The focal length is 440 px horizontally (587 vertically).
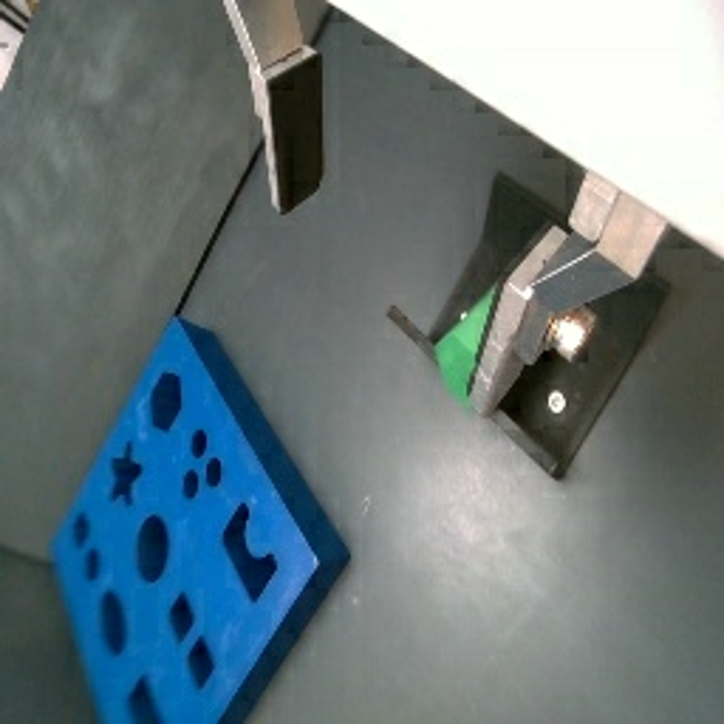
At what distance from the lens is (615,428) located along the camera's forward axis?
280 mm

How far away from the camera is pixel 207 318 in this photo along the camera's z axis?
465 millimetres

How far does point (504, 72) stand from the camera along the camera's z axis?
0.237 ft

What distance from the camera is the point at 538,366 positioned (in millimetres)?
301

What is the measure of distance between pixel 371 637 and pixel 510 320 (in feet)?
0.911

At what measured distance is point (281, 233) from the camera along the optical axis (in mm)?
436

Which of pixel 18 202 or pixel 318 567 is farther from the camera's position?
pixel 18 202

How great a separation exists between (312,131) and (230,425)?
0.840 ft

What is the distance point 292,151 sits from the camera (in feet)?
0.454

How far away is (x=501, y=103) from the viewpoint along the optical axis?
75mm

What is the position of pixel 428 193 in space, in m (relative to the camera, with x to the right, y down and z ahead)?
(0.062, -0.107, 0.368)

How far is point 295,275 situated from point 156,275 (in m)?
0.161

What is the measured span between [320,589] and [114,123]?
1.247ft

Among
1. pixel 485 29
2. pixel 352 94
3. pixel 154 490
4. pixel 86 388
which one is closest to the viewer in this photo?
pixel 485 29

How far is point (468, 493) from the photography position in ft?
1.037

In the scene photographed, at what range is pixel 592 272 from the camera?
0.308ft

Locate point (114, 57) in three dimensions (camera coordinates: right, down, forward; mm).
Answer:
(-226, -218, 414)

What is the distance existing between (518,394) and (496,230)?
0.297 feet

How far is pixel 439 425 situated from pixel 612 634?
5.68 inches

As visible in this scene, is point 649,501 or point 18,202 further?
point 18,202

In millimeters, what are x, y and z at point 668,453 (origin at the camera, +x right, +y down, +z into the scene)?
(191, 40, 265)

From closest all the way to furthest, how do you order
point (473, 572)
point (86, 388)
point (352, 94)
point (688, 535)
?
point (688, 535)
point (473, 572)
point (352, 94)
point (86, 388)
